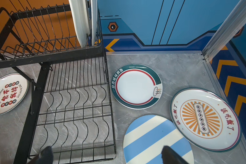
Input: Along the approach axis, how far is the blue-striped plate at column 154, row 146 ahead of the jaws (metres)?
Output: Estimated 0.169 metres.
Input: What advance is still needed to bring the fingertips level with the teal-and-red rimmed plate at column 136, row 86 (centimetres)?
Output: I'd say 34.6 centimetres.
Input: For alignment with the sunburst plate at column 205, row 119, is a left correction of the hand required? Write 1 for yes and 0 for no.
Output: 0
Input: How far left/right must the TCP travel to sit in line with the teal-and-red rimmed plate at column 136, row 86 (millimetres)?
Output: Estimate: 125 millimetres right.
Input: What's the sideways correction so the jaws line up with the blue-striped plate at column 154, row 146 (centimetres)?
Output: Close to 15.2 centimetres right.
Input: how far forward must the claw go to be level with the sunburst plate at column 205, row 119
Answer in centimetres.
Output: About 22.0 centimetres, forward only.
